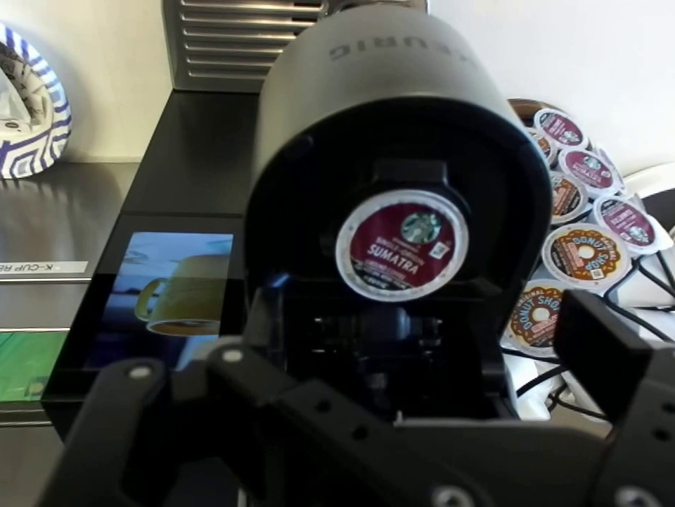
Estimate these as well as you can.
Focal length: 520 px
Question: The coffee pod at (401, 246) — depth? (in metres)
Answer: 0.197 m

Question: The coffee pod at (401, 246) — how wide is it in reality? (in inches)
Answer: 2.0 in

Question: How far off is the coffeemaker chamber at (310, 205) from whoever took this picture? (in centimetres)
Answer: 19.5 cm

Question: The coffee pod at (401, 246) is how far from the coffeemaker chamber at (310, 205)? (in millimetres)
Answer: 38 mm

